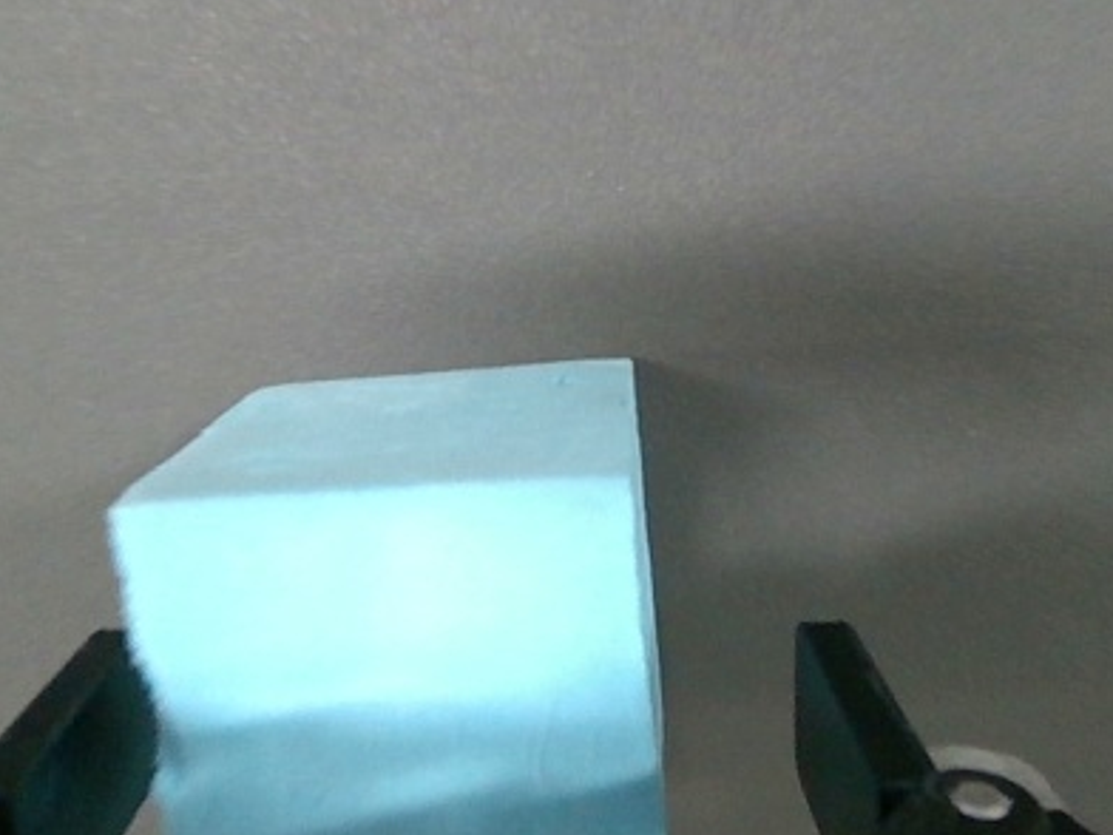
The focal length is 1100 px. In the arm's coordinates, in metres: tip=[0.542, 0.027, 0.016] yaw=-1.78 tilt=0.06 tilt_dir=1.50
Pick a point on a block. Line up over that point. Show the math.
Block: at (398, 637)
Spot straight below the gripper: (479, 698)
Offset right in the picture ≈ -0.003 m
Offset up in the picture ≈ 0.026 m
Picture right, in the arm's axes = (cos(yaw), sin(yaw)) = (cos(-1.78), sin(-1.78)) = (-0.208, -0.978)
Picture up, in the arm's axes = (-sin(yaw), cos(yaw)) = (0.978, -0.208)
Move = offset right × picture right + offset up × picture up = -0.003 × (-0.208, -0.978) + 0.026 × (0.978, -0.208) = (0.026, -0.002) m
Target = tip + move = (0.542, 0.027) + (0.026, -0.002) = (0.568, 0.025) m
Distance to move = √(0.026² + (-0.002)²) = 0.026 m
Lined up already (within 0.02 m)? 0.026 ≥ 0.02, so no
